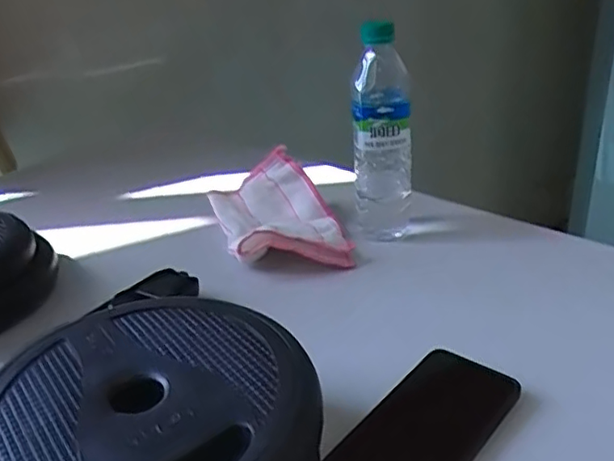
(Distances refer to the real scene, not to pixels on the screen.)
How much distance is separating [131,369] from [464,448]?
22.2 cm

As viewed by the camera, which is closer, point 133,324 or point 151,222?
point 133,324

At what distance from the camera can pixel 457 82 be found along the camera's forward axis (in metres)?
1.59

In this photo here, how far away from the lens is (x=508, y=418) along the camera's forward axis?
1.403 ft

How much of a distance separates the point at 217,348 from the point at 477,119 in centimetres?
136.9

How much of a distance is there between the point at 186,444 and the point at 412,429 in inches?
6.57

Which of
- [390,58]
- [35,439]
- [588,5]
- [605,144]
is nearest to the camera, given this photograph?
[35,439]

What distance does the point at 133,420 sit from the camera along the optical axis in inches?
13.21

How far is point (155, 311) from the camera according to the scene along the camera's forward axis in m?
0.42

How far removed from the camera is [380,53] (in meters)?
0.61

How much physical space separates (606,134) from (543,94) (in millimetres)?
278

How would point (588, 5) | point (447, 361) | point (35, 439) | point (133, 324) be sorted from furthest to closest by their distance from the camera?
point (588, 5) > point (447, 361) > point (133, 324) > point (35, 439)

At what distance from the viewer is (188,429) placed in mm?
328

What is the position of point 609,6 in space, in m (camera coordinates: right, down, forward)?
(0.606, -0.448, 1.229)

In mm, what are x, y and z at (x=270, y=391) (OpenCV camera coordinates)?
(-21, 93, 353)

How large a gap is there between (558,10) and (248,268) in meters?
1.27

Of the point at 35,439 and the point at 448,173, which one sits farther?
the point at 448,173

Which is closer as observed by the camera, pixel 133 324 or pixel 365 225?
pixel 133 324

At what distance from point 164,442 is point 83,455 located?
0.136ft

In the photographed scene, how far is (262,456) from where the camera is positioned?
309 millimetres

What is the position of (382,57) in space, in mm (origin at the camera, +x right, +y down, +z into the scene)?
(75, -173, 611)

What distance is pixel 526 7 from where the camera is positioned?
1498mm

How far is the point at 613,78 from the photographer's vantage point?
50.89 inches
